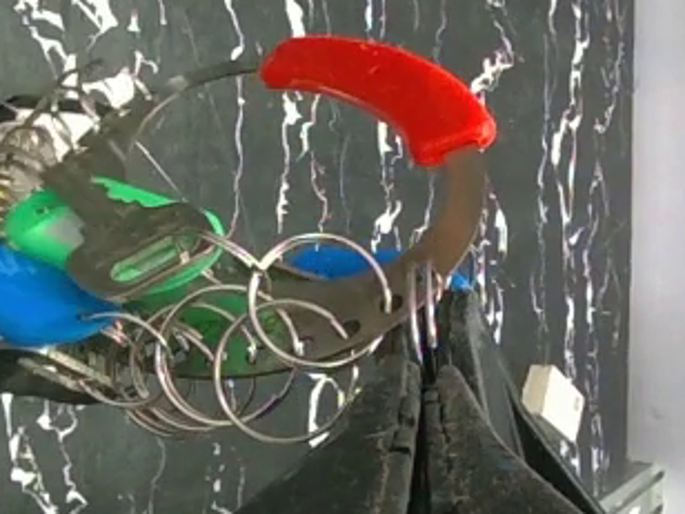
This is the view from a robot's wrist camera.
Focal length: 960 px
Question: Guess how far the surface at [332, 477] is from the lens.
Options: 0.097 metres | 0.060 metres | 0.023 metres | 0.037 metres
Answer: 0.097 metres

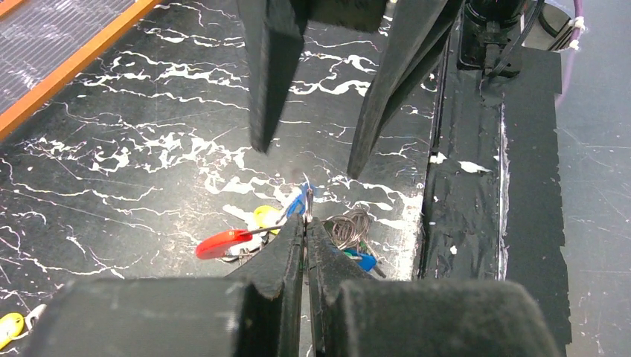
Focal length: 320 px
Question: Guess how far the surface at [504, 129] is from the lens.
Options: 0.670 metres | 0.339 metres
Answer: 0.339 metres

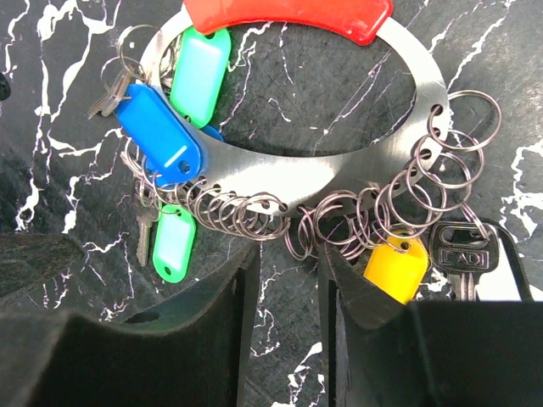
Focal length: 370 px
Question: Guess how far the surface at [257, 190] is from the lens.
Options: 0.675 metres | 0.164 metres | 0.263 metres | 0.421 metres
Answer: 0.164 metres

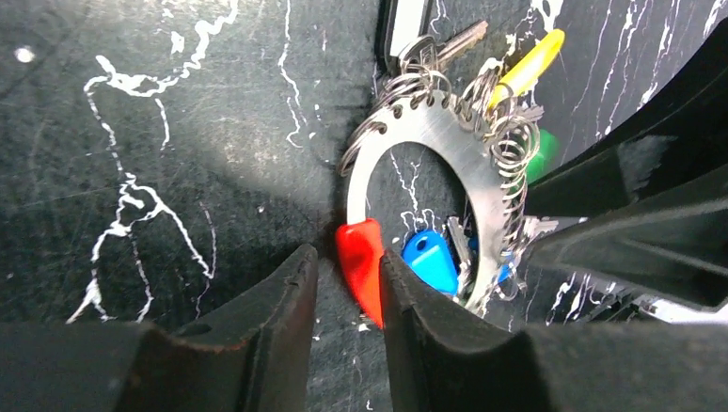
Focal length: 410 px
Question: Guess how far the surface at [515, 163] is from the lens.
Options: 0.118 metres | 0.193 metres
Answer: 0.193 metres

